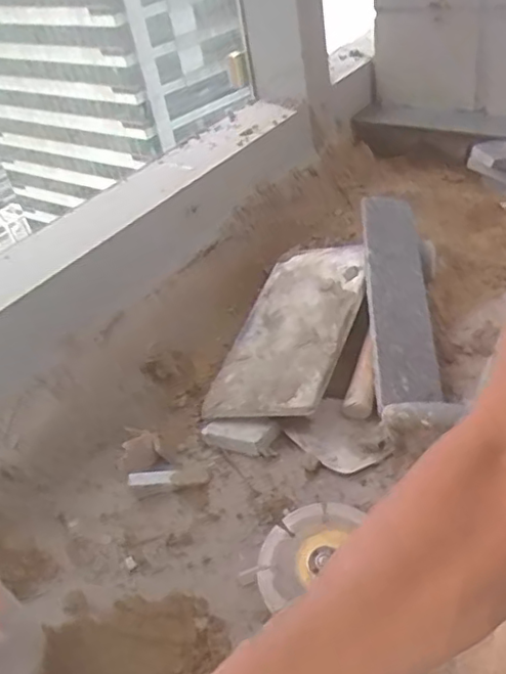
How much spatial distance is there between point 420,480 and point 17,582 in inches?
19.59

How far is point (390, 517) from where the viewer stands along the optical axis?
35.1 cm

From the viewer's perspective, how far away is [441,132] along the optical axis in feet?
3.943

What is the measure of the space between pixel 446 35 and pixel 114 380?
86.9 cm

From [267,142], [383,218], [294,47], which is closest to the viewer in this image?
[383,218]

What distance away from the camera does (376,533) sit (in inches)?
13.91

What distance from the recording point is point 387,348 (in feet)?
2.513

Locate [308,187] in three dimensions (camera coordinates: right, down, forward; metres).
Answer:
(0.104, -0.277, 1.188)

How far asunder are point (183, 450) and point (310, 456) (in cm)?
15.8

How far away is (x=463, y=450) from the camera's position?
1.080 ft

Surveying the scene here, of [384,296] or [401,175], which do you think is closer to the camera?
[384,296]

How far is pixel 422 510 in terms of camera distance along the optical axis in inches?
13.27

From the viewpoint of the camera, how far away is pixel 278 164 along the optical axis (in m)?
1.131

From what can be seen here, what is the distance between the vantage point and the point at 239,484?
710 millimetres

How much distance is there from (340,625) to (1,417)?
1.878 feet

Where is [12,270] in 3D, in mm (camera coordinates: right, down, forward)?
(-315, -88, 866)

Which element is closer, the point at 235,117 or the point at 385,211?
the point at 385,211

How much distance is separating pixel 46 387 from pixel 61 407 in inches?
1.28

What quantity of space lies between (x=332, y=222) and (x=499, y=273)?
0.333 m

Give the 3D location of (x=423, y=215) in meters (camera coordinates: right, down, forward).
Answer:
(0.290, -0.207, 1.077)

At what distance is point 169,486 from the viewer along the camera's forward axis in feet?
2.366

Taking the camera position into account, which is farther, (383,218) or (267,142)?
(267,142)

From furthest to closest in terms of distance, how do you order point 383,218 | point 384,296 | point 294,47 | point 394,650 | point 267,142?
1. point 294,47
2. point 267,142
3. point 383,218
4. point 384,296
5. point 394,650
